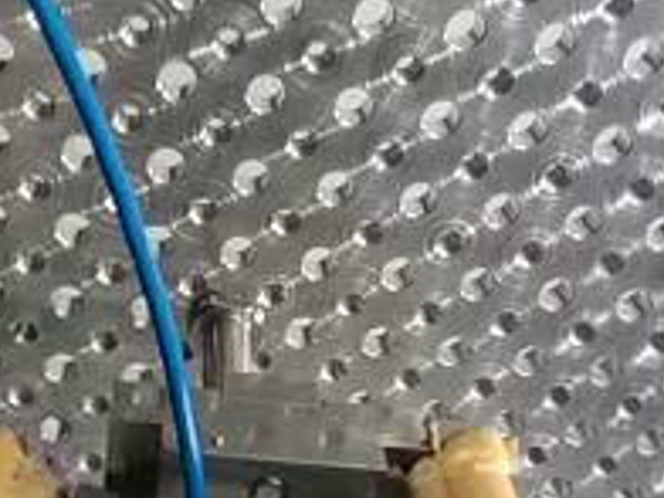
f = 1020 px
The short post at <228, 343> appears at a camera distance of 24.3 centimeters.
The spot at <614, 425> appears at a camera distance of 29.1 centimeters.
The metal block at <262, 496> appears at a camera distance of 13.2 centimeters.
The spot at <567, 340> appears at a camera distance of 27.7 centimeters.
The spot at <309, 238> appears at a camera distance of 25.5 centimeters.
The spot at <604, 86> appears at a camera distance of 24.5 centimeters.
